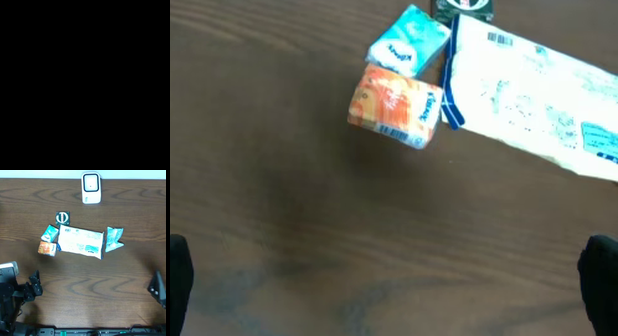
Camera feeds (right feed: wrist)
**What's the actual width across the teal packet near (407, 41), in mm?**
My estimate is 50mm.

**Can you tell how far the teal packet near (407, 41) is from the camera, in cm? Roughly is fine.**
I'd say 38cm.

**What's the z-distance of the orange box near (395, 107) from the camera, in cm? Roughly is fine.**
It's about 34cm away.

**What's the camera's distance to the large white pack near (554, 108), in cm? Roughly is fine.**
Maybe 36cm.

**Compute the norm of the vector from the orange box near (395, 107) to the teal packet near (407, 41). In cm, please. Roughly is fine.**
Around 7cm, point to point.

